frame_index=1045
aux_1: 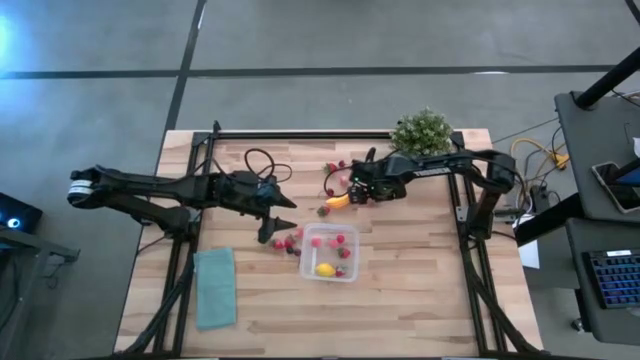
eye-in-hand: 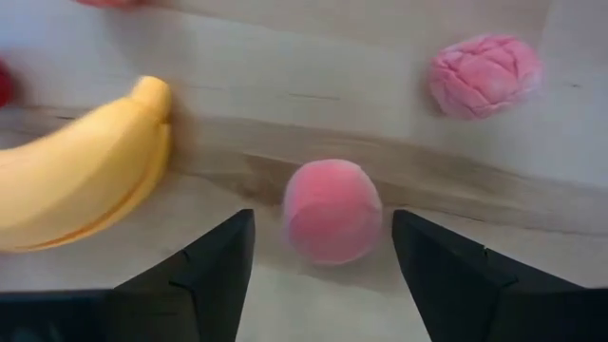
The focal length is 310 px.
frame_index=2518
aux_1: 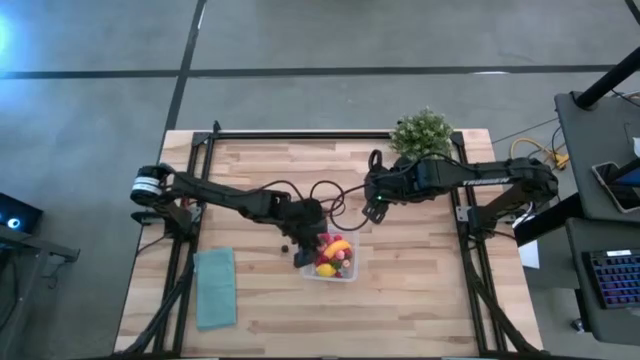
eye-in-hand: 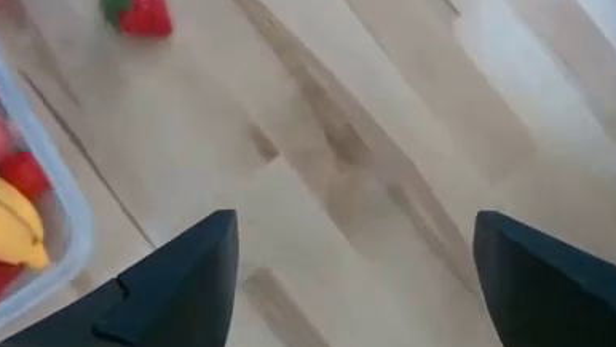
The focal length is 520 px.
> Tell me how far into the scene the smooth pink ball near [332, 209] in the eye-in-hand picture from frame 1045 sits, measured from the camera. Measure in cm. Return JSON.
{"estimate_cm": 9.3}
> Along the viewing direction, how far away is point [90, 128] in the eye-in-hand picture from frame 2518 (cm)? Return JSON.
{"estimate_cm": 28.8}
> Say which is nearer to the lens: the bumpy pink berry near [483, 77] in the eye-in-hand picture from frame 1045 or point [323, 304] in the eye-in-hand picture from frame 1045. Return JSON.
{"estimate": "bumpy pink berry near [483, 77] in the eye-in-hand picture from frame 1045"}
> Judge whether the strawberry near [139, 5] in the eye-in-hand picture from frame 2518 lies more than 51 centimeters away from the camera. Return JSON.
{"estimate": false}
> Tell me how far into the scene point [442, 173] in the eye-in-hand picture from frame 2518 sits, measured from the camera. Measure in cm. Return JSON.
{"estimate_cm": 31.1}
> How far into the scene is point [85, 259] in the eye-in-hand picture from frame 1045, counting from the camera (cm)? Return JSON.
{"estimate_cm": 13.2}
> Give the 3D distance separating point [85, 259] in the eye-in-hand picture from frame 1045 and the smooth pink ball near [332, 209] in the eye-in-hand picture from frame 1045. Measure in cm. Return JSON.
{"estimate_cm": 11.3}
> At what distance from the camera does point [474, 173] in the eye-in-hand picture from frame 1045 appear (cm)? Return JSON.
{"estimate_cm": 10.6}
